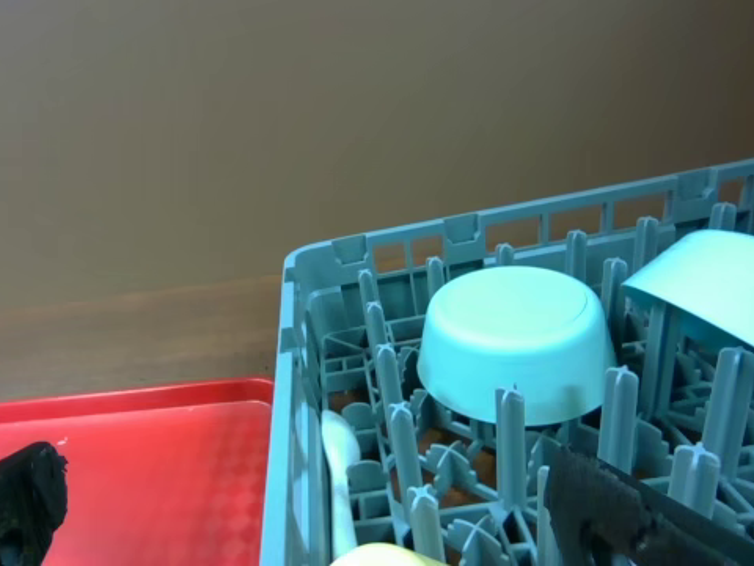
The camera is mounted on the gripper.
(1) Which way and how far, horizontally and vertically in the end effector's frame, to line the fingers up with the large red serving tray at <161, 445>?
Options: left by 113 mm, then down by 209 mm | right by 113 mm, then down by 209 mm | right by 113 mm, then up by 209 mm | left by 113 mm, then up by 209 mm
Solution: left by 113 mm, then down by 209 mm
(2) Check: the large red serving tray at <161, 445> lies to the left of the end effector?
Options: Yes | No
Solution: Yes
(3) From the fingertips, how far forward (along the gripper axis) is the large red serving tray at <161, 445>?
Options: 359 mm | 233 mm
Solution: 233 mm
